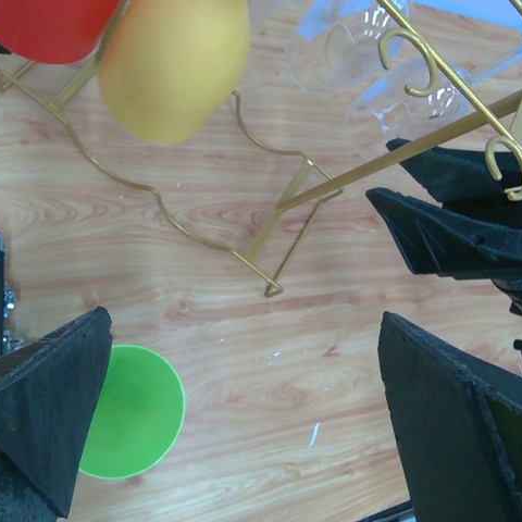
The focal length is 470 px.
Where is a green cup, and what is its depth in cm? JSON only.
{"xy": [137, 423], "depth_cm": 33.4}
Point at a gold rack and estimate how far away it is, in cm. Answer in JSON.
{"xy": [518, 103], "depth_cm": 26.0}
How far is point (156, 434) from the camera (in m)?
0.319
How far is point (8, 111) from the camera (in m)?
0.443
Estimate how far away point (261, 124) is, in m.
0.569
